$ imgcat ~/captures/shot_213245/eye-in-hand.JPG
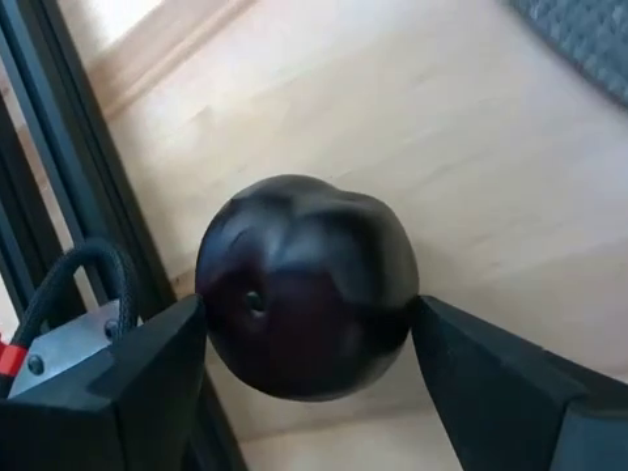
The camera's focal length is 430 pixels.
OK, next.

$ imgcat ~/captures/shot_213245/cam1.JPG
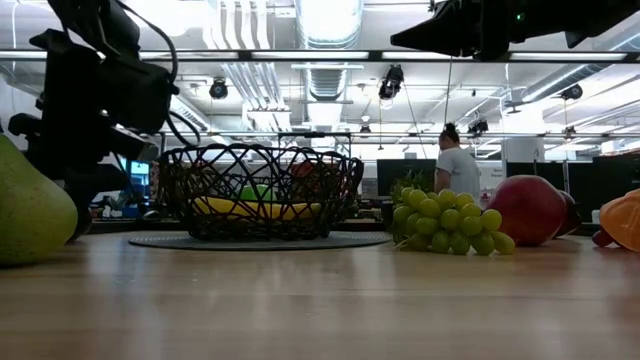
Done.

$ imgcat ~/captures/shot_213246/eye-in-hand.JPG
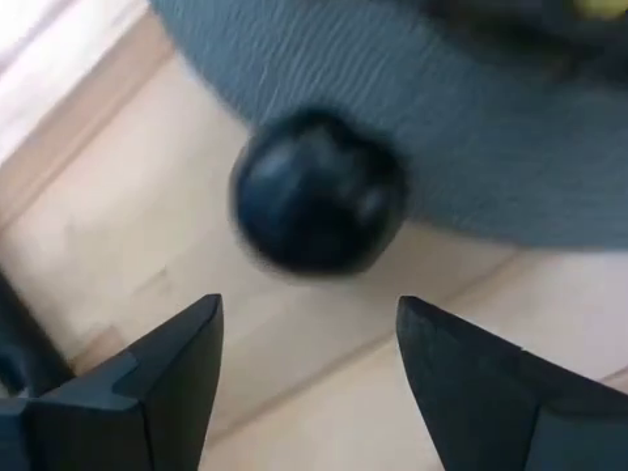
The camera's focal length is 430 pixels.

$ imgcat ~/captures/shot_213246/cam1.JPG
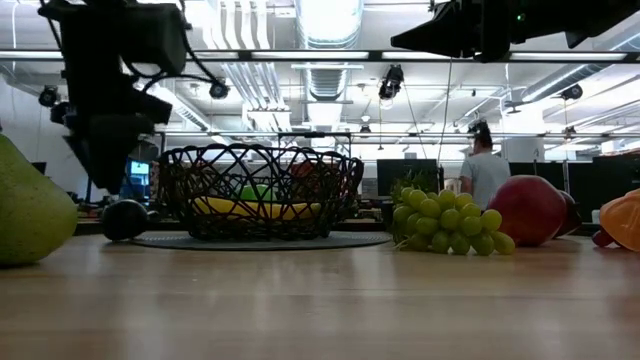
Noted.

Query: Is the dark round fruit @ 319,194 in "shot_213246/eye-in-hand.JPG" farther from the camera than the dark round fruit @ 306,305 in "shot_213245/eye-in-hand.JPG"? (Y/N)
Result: Y.
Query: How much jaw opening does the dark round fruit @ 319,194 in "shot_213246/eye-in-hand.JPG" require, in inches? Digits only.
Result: 2.1
